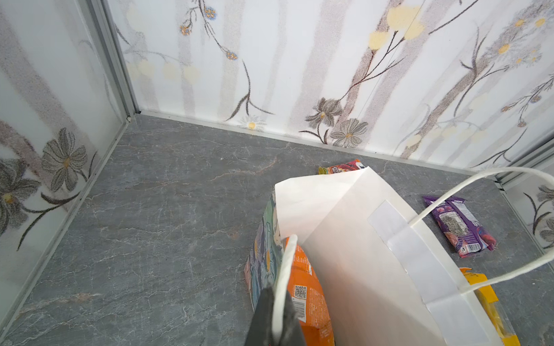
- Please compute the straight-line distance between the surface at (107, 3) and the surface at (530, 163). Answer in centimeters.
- 113.5 centimeters.
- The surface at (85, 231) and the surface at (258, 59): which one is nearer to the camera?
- The surface at (85, 231).
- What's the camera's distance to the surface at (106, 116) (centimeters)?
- 46.7 centimeters.
